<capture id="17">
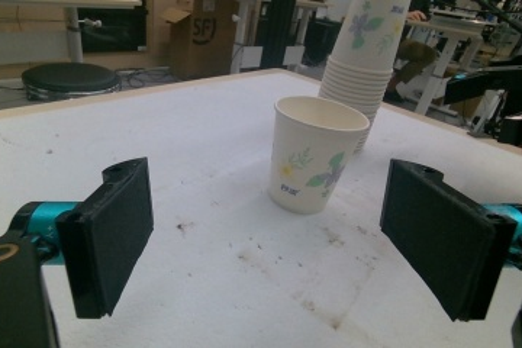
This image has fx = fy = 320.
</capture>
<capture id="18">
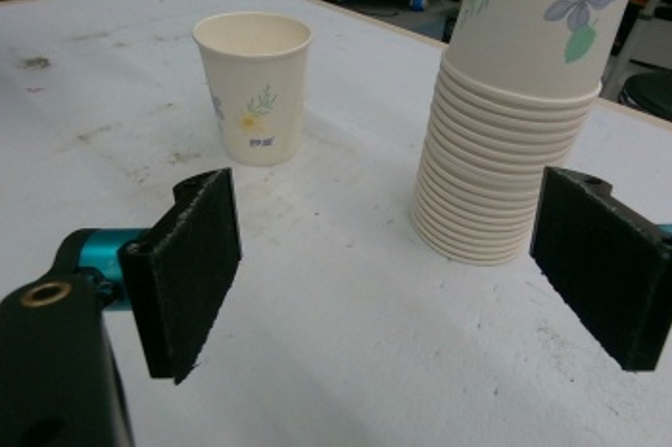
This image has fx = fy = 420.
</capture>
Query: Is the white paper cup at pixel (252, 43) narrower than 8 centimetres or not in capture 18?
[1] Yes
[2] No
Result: [1]
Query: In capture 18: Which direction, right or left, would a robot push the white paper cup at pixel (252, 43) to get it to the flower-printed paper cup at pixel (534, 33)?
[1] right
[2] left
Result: [1]
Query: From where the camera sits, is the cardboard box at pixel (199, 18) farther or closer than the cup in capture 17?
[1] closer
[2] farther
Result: [2]
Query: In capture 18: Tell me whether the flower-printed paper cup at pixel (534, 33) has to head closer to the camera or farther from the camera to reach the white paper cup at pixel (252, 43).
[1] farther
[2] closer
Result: [1]
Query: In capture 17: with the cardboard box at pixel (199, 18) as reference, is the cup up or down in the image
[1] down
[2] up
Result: [1]
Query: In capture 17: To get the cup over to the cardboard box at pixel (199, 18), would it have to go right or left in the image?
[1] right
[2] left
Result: [2]
